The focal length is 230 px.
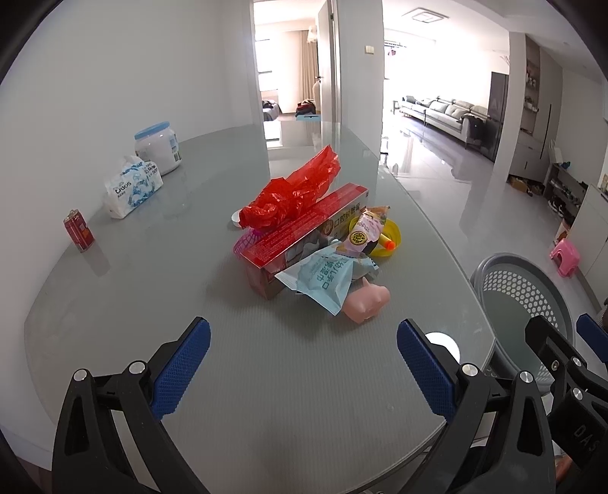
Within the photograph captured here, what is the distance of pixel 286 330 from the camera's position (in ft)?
0.781

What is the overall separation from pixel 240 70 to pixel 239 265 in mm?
2245

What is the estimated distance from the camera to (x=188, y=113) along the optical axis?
127.7 cm

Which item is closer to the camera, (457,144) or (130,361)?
(130,361)

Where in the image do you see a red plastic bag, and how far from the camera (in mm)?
[296,194], 276 mm

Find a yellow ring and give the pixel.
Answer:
[391,238]

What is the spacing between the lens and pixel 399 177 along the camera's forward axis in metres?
2.260

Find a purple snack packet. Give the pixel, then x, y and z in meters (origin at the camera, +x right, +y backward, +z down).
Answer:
[367, 232], at (0.071, -0.257, -0.026)

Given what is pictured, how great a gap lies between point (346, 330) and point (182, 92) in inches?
66.79

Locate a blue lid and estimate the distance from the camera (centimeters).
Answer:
(152, 130), 53.9 centimeters

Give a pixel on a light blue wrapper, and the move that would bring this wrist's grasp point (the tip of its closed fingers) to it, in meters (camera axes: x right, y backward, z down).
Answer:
[327,279], offset (0.024, -0.106, -0.009)

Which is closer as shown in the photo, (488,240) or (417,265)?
(417,265)

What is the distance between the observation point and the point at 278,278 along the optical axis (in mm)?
246

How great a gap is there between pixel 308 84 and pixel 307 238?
6.255 meters

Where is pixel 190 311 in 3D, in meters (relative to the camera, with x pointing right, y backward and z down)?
(-0.141, -0.258, 0.069)

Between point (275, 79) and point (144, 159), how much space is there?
587.4 centimetres

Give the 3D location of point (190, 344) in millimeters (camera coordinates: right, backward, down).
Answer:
(-48, -84, 38)

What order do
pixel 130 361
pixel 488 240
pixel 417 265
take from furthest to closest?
pixel 488 240 > pixel 417 265 > pixel 130 361

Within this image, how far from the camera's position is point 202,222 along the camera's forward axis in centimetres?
40.0

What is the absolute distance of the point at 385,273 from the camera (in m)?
0.289

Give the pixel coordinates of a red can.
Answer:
(79, 230)

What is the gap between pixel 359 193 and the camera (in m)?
0.322

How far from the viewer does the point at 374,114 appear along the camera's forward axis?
6.494ft
